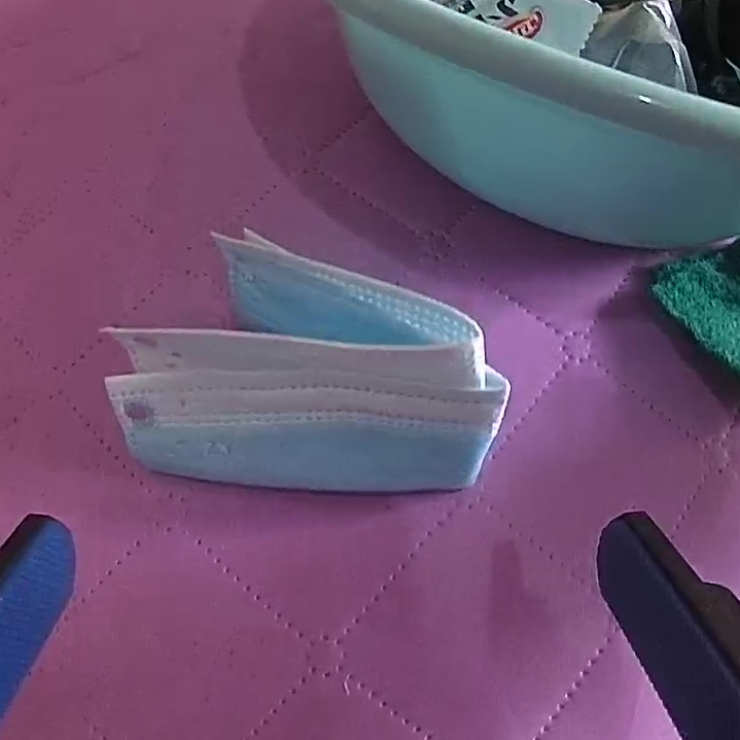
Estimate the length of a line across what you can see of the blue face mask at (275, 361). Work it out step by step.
True size: about 9.3 cm
Endpoints: (119, 342), (507, 391)
Size in pixels = sqrt((507 - 119)^2 + (391 - 342)^2) = 391 px
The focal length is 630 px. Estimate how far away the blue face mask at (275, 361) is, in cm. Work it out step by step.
Distance = focal length * true size / size in pixels = 630 * 9.3 / 391 = 15.0 cm
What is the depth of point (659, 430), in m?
0.18
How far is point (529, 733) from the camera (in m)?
0.14
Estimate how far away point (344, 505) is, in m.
0.17
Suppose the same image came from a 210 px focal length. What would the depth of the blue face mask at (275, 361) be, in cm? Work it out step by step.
Distance = focal length * true size / size in pixels = 210 * 9.3 / 391 = 5.0 cm
